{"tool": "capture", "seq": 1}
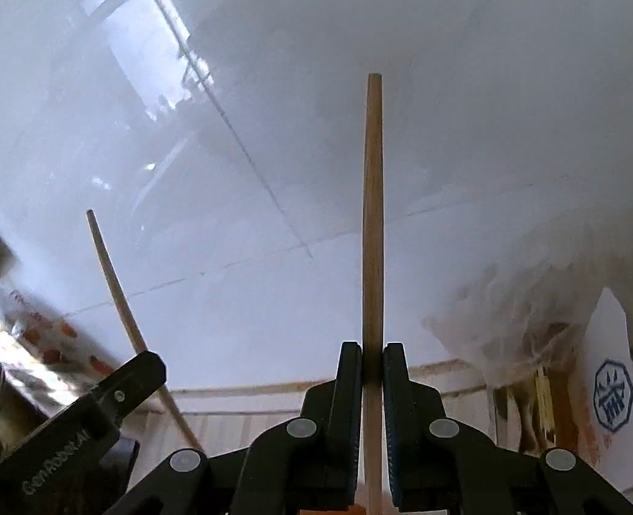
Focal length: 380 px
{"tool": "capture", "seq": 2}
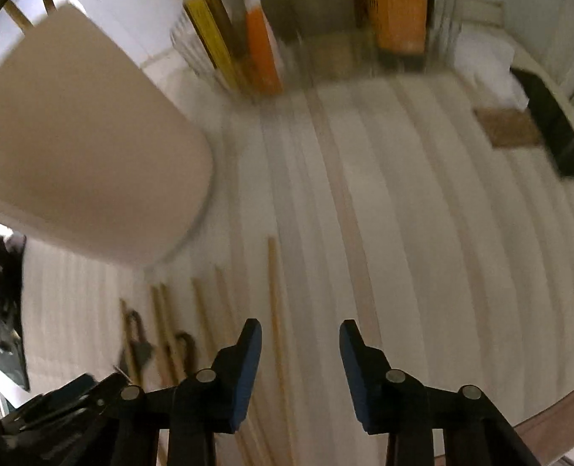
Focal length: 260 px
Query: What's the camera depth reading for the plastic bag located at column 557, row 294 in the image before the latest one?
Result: Roughly 22.1 centimeters.
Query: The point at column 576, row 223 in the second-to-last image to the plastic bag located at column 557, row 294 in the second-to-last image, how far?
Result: Roughly 5.2 centimeters.
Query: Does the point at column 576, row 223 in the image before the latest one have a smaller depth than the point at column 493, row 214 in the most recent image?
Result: No.
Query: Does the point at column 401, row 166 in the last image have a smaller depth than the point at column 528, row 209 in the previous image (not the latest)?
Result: Yes.
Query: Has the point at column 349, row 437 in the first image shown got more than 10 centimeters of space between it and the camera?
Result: No.
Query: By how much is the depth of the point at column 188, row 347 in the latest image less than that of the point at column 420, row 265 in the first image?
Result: 8.1 centimeters.
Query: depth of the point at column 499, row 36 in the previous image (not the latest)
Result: Roughly 15.0 centimeters.
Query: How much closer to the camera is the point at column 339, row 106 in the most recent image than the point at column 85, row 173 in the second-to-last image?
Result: 4.5 centimeters.
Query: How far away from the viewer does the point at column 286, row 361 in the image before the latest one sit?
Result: Roughly 39.1 centimeters.
